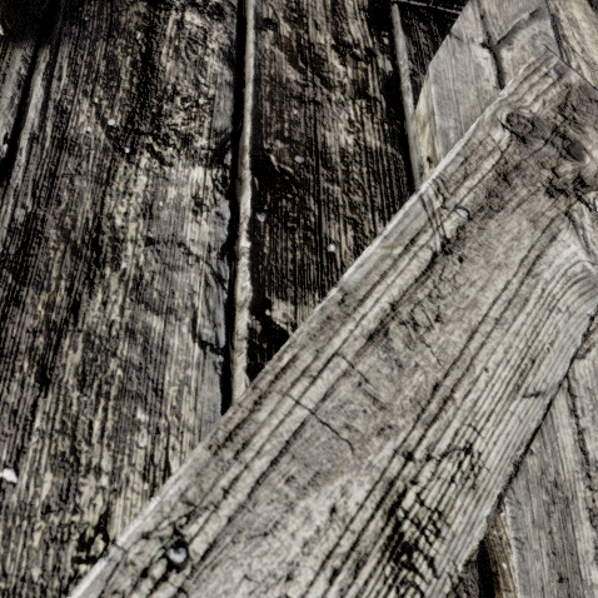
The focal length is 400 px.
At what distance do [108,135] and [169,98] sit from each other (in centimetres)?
22

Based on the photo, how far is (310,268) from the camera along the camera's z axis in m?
1.15

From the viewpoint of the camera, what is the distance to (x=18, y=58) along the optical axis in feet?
3.99

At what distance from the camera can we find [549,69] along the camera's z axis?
1165mm

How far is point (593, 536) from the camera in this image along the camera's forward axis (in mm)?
949

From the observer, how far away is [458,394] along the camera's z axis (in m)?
0.87

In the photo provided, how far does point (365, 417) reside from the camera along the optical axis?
834 millimetres

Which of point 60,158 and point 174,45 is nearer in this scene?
point 60,158

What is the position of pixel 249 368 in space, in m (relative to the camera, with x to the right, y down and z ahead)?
(-0.12, 0.17, 1.04)

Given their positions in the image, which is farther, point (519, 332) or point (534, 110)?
point (534, 110)

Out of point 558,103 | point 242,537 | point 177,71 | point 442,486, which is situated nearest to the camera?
point 242,537

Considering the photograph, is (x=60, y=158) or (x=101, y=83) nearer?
(x=60, y=158)

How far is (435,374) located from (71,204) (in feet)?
3.33

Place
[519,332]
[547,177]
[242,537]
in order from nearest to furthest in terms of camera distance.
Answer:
1. [242,537]
2. [519,332]
3. [547,177]

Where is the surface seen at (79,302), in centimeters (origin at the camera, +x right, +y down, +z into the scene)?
(-53, 0, 103)

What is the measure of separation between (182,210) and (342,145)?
1.85 ft

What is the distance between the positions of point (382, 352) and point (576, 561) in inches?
27.5

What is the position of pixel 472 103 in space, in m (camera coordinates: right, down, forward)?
(0.58, -0.66, 1.26)

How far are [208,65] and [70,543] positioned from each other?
4.42 feet

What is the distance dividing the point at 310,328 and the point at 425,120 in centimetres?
91

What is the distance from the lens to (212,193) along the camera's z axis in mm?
1175

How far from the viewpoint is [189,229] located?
3.70 feet

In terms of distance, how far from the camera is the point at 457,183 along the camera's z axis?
1009 millimetres
